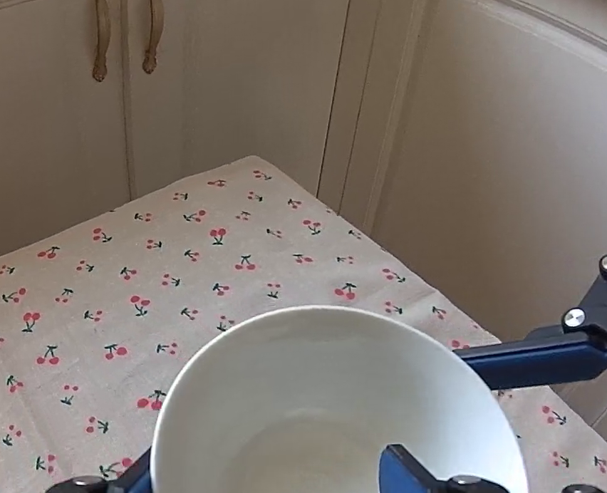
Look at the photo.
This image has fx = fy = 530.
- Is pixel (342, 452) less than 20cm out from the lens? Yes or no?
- Yes
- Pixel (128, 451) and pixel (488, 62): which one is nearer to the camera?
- Pixel (128, 451)
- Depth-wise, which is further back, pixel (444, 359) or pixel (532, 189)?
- Pixel (532, 189)
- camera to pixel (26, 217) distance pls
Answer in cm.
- 61.0cm
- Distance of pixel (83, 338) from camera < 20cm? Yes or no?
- No
